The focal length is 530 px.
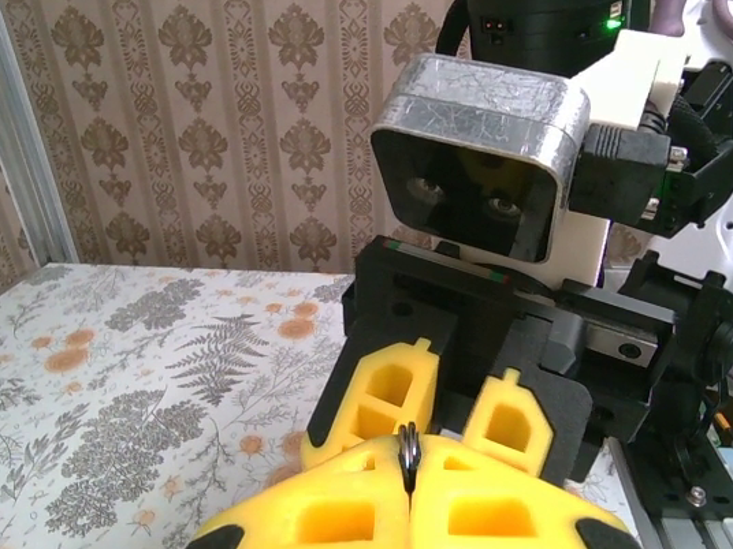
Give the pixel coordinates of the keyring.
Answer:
[406, 451]

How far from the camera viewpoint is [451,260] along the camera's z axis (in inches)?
6.40

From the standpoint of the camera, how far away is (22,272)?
0.791m

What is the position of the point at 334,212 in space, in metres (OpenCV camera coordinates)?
(-0.043, -0.086, 0.742)

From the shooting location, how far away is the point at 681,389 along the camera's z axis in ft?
1.305

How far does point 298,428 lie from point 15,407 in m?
0.268

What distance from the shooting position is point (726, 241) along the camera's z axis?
0.354m

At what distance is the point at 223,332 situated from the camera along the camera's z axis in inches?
23.85

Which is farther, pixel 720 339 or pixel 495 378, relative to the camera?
pixel 720 339

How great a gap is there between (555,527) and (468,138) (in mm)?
68

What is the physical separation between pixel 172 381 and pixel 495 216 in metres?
0.481

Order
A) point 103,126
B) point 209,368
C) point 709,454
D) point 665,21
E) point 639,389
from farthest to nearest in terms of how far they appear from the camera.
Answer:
1. point 103,126
2. point 209,368
3. point 709,454
4. point 639,389
5. point 665,21

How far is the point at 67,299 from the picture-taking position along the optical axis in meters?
0.686

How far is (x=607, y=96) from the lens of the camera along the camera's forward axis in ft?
0.347

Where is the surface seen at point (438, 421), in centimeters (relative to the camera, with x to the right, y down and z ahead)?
(2.5, 5.0, 18.1)

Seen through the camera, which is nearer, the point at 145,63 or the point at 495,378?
the point at 495,378

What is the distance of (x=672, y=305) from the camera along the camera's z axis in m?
0.369

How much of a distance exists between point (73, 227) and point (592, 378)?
0.844 m
